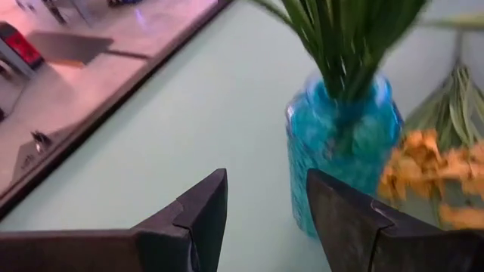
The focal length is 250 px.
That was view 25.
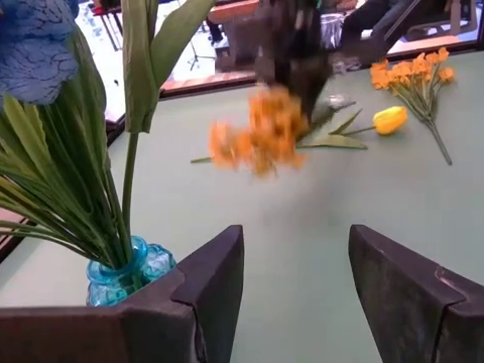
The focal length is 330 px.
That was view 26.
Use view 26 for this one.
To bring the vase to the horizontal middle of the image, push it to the right.
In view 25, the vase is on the right.
